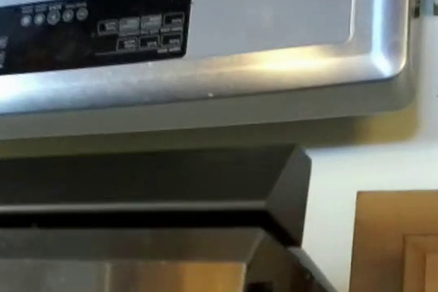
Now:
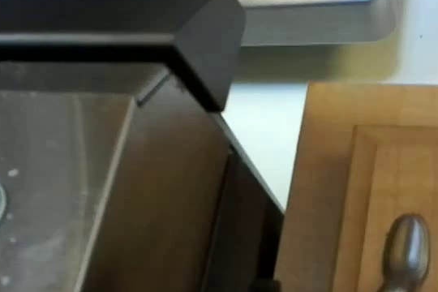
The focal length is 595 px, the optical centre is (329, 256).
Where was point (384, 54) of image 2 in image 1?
[404, 117]
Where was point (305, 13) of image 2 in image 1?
[332, 92]
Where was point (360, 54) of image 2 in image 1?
[382, 117]
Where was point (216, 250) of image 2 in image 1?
out of view
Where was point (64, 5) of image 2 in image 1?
[167, 170]
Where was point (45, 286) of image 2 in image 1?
out of view
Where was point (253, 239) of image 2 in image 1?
out of view
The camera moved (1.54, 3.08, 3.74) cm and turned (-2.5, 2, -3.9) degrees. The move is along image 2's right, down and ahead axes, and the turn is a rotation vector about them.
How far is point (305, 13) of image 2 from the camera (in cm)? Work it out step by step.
Match in image 1: (332, 92)
Lens distortion: small
Without the rotation = (332, 92) rotated by (2.5, -2, 3.9) degrees = (323, 64)
Parallax in y = 64 - 13 = 51 px
Pixels from centre = 64 - 256 = -192 px
Depth = (focal length * move down - pixels from centre * move ahead) / parallax = (595 * 3.08 - (-192) * 3.74) / 51 = (1832.6 - (-718.08)) / 51 = 2550.68 / 51 = 50.0 cm
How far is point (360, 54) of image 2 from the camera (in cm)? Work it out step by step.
Match in image 1: (382, 117)
Lens distortion: small
Without the rotation = (382, 117) rotated by (2.5, -2, 3.9) degrees = (372, 93)
Parallax in y = 93 - 54 = 39 px
Pixels from centre = 93 - 256 = -163 px
Depth = (focal length * move down - pixels from centre * move ahead) / parallax = (595 * 3.08 - (-163) * 3.74) / 39 = (1832.6 - (-609.62)) / 39 = 2442.22 / 39 = 62.6 cm
